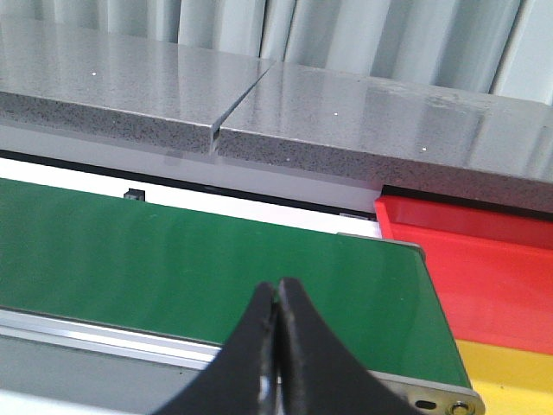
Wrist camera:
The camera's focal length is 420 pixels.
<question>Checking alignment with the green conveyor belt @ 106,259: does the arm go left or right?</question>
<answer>left</answer>
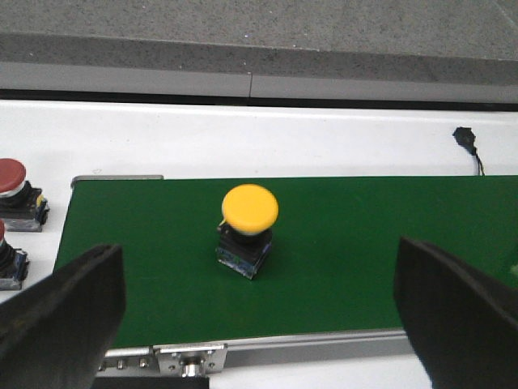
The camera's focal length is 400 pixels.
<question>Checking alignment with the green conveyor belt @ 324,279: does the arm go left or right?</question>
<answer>right</answer>
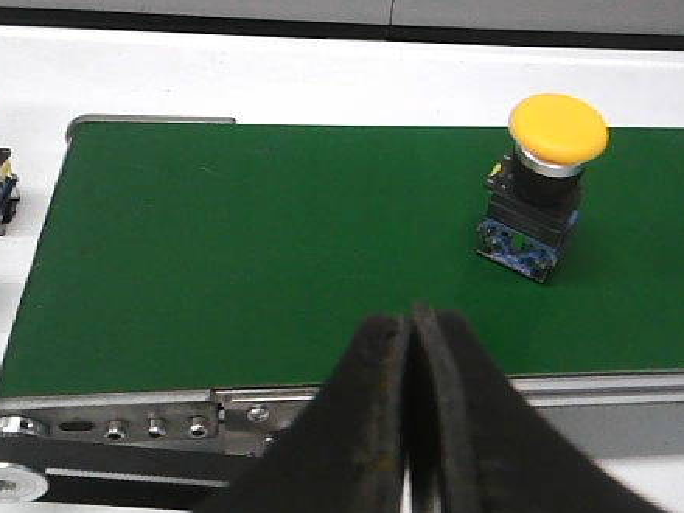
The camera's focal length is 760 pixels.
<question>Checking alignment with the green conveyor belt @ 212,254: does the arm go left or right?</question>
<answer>left</answer>
